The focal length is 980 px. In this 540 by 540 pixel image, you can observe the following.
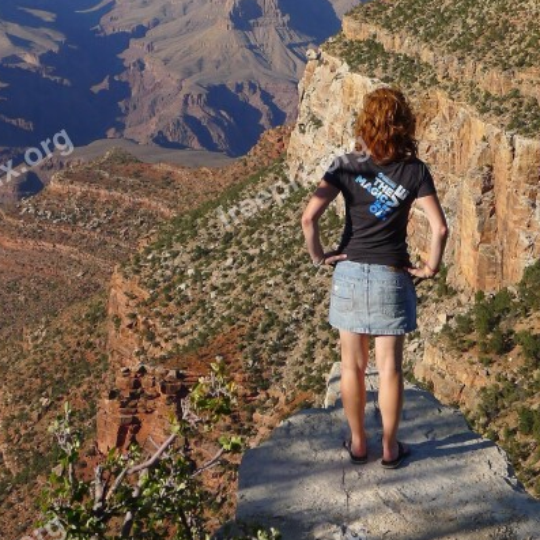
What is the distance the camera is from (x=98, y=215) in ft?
207

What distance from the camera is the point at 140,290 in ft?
135

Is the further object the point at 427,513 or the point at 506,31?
the point at 506,31

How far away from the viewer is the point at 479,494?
1048cm

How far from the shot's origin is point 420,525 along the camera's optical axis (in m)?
10.0

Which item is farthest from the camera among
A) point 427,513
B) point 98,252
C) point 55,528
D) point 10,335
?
point 98,252

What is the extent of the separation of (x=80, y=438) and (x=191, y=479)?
3.70 ft

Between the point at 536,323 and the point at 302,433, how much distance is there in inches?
664

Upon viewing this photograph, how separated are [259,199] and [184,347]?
10310 mm

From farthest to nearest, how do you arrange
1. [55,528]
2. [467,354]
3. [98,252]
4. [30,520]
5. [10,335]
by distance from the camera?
1. [98,252]
2. [10,335]
3. [30,520]
4. [467,354]
5. [55,528]

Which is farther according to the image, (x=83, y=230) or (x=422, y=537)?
(x=83, y=230)

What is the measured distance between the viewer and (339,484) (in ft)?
34.4

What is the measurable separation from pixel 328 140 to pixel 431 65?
680 cm

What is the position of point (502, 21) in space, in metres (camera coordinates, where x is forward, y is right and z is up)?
(35.09, 8.50, 9.10)

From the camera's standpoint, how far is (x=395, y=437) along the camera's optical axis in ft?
34.5

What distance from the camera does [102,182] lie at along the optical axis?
65.4m

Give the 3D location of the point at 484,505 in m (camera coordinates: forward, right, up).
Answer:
(10.35, 2.27, -2.48)

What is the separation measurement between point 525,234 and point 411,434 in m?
19.3

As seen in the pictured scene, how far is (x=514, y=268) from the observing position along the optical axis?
29817mm

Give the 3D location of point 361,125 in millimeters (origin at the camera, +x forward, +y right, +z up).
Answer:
(9490, 889, 1409)

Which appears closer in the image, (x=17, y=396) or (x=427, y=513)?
(x=427, y=513)

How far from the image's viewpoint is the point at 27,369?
42708mm

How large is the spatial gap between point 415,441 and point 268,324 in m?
23.4
